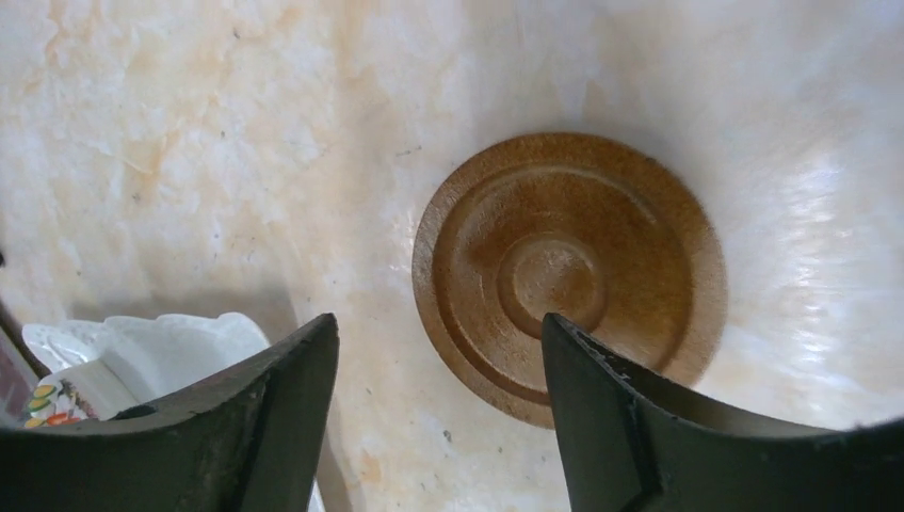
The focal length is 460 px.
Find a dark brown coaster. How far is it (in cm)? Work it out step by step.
Location: (566, 229)
Endpoints: (421, 317), (711, 227)
Size in pixels = √((711 − 421)² + (317 − 227)²) = 304 px
Actual size ≈ 11.0 cm
Depth = focal length × actual size ÷ size in pixels = 460 × 11.0 ÷ 304 = 16.6 cm
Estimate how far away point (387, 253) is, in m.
0.201
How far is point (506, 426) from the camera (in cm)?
19.8
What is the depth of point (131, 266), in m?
0.287
